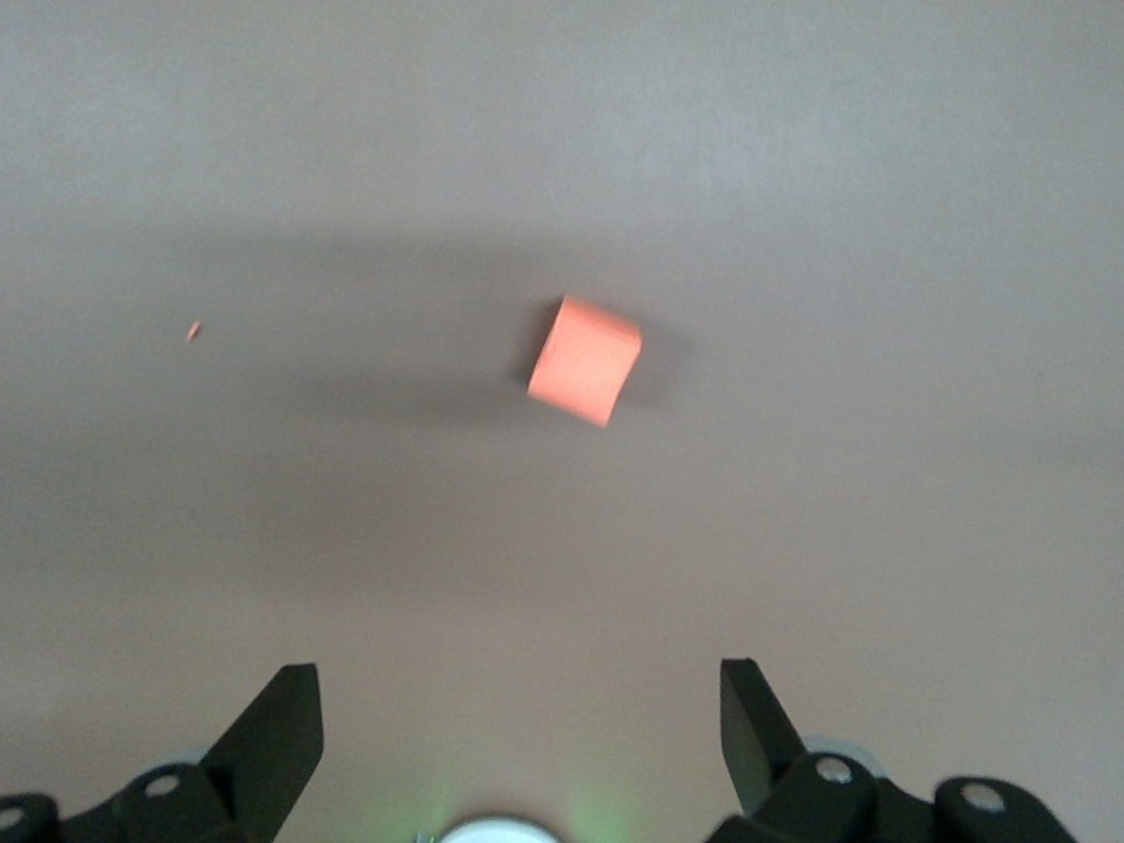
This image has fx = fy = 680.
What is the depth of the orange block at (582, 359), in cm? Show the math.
Physical span ≈ 6.2 cm
Endpoints: (543, 343), (625, 378)
Span in pixels = √((625 - 543)² + (378 - 343)²) = 89 px
Depth = focal length · physical span / span in pixels = 680 · 6.2 / 89 = 47.4 cm
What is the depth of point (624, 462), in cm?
54.6
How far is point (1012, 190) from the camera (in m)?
0.464
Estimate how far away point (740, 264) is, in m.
0.491
